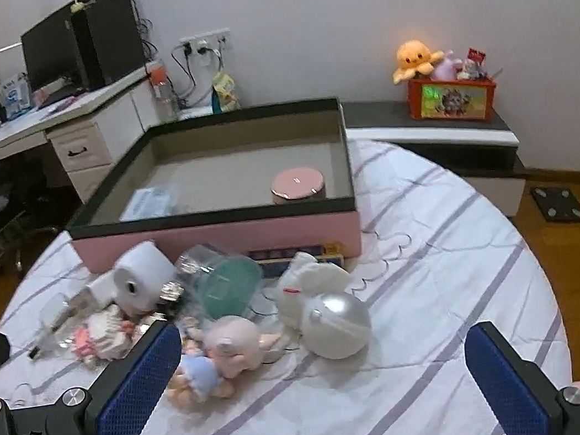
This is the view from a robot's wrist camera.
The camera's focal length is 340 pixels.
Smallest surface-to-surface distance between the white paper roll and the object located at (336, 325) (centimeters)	11.2
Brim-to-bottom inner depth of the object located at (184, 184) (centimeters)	5.3
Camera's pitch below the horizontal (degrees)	37
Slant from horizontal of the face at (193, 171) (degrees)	1
